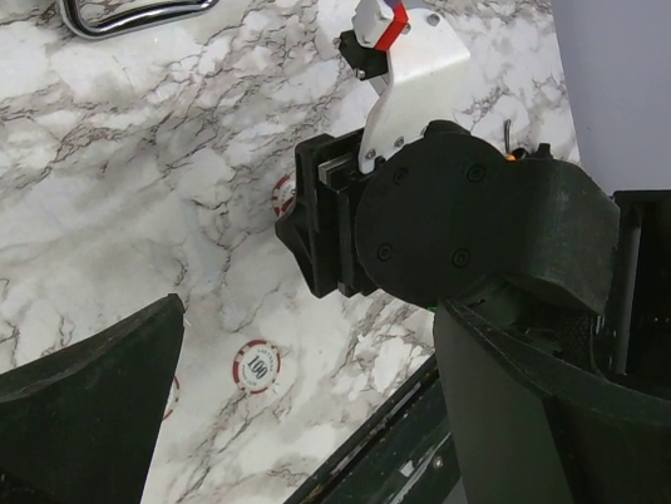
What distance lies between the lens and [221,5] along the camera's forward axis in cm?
34.3

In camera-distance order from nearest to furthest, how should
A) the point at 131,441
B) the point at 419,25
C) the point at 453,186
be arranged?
the point at 131,441
the point at 453,186
the point at 419,25

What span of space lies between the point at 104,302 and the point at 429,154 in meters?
0.23

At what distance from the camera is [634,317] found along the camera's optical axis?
181 millimetres

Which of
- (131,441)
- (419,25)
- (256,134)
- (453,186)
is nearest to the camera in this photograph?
(131,441)

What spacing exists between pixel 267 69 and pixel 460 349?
30.9 centimetres

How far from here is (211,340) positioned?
1.134 ft

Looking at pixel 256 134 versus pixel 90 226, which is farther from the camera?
pixel 256 134

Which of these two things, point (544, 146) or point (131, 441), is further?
point (544, 146)

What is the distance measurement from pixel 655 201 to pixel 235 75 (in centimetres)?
27.7

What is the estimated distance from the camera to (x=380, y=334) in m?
0.46

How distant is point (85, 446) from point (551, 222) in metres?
0.12

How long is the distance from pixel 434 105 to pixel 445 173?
0.10 meters

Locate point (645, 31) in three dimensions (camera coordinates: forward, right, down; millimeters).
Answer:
(620, 393, -279)

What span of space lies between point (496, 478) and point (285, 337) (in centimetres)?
30.1

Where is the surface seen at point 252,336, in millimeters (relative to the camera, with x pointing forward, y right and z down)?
(369, -62, 63)

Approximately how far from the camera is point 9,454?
68 millimetres

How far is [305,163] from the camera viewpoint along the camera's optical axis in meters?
0.25

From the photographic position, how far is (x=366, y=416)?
1.477 ft

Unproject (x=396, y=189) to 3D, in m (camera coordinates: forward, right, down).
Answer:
(0.168, 0.021, -0.021)

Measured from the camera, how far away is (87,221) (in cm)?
29.1

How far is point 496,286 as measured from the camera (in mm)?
155

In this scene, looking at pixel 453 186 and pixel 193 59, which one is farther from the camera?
pixel 193 59
